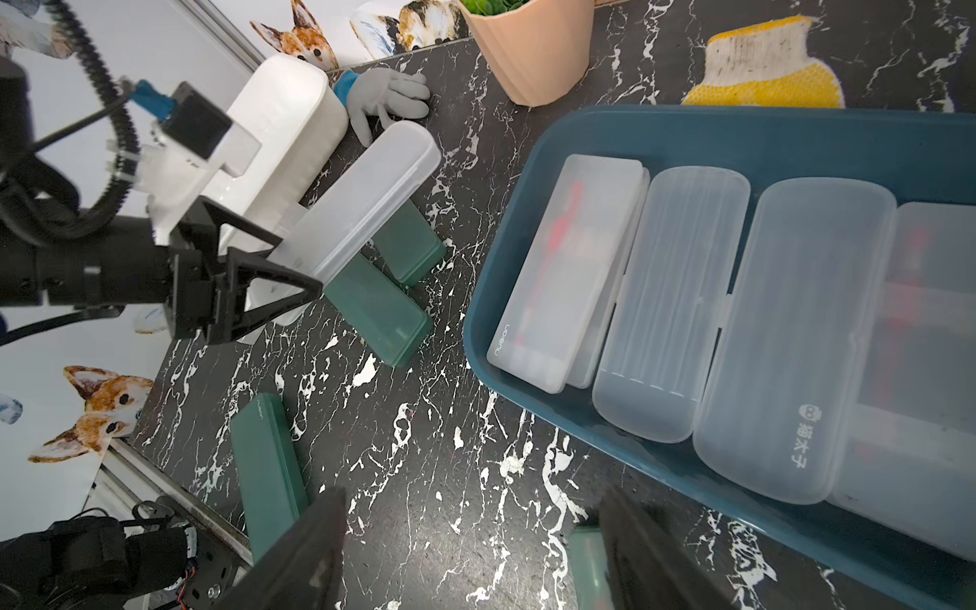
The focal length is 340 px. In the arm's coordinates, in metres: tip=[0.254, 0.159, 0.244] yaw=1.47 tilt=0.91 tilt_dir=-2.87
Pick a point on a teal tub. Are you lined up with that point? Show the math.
Teal tub: at (687, 137)
Where the gripper would land if lowered vertically: (587, 467)
Offset right in the picture ≈ 0.112 m
Offset up in the picture ≈ 0.242 m
Picture right, in the arm's axes = (cos(yaw), sin(yaw)) = (cos(1.47), sin(1.47)) = (0.101, 0.995)
Picture up, in the arm's axes = (-sin(yaw), cos(yaw)) = (-0.995, 0.101)
Move = offset right · picture right + offset up · picture up = 0.112 · (0.101, 0.995) + 0.242 · (-0.995, 0.101) = (-0.229, 0.136) m
Target = tip + move = (0.254, 0.159) + (-0.229, 0.136) = (0.025, 0.295) m
Distance to move = √((-0.229)² + 0.136²) = 0.266 m
Lined up (within 0.02 m)? 0.266 ≥ 0.02, so no
